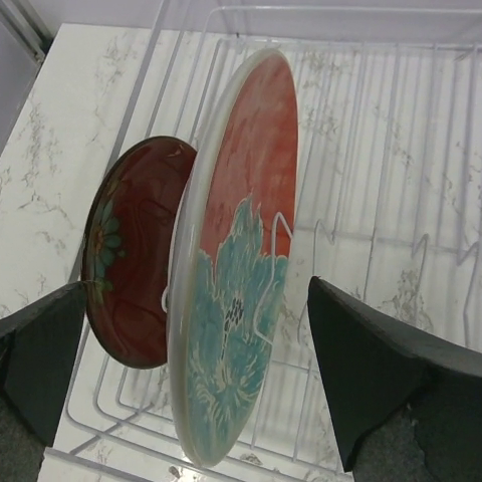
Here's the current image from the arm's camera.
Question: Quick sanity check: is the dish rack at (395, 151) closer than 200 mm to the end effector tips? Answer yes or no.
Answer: No

